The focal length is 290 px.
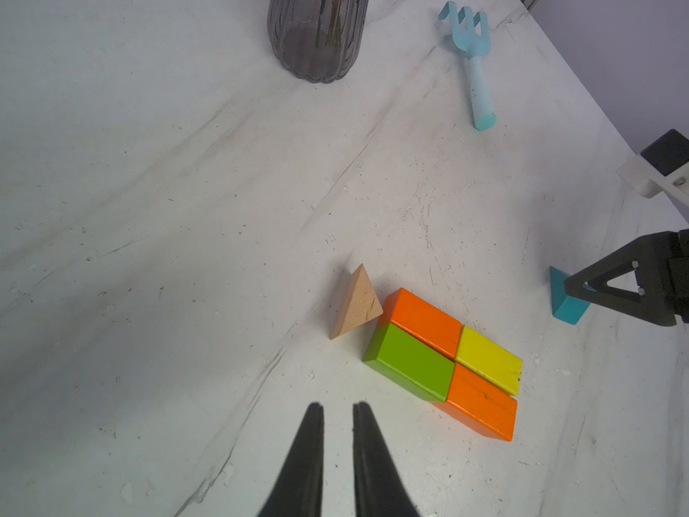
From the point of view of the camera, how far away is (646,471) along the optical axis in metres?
0.284

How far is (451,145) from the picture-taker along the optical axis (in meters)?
0.361

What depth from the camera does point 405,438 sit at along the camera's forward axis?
0.228m

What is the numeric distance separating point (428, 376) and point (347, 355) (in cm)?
6.3

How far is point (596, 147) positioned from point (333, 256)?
0.489 m

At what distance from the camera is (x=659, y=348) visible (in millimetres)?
349

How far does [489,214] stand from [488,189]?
3.4 centimetres

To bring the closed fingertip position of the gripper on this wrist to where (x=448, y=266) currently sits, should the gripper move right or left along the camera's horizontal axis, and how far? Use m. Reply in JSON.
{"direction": "right", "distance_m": 0.107}

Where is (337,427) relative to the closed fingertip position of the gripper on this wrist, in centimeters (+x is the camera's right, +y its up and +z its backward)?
(-0.5, -6.7, -12.1)

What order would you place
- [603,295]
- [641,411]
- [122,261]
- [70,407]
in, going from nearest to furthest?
1. [70,407]
2. [122,261]
3. [603,295]
4. [641,411]

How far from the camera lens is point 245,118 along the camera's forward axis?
283 mm

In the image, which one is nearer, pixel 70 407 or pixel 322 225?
pixel 70 407

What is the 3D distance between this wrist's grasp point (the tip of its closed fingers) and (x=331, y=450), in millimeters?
140

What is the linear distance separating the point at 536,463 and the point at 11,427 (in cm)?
37.5

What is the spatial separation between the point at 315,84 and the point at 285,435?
12.76 inches

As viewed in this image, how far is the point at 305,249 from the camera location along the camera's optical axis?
0.256 metres

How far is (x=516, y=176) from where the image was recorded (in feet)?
1.239

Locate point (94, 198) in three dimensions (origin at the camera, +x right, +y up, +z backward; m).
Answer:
(-0.190, 0.043, -0.218)

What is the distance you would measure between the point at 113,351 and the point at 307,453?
0.612 feet

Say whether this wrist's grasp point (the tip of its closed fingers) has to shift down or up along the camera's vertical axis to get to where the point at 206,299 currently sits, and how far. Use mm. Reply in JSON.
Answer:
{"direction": "up", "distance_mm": 21}

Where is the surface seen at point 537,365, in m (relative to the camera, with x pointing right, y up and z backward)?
(0.189, -0.099, -0.288)

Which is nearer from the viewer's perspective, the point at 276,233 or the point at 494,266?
the point at 276,233

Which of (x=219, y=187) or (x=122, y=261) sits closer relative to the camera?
(x=122, y=261)

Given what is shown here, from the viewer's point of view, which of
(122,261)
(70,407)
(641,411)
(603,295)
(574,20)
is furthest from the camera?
(574,20)

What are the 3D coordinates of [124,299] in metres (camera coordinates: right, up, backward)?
(-0.155, -0.027, -0.203)

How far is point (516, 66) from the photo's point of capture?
0.475m

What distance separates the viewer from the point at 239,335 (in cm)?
21.7
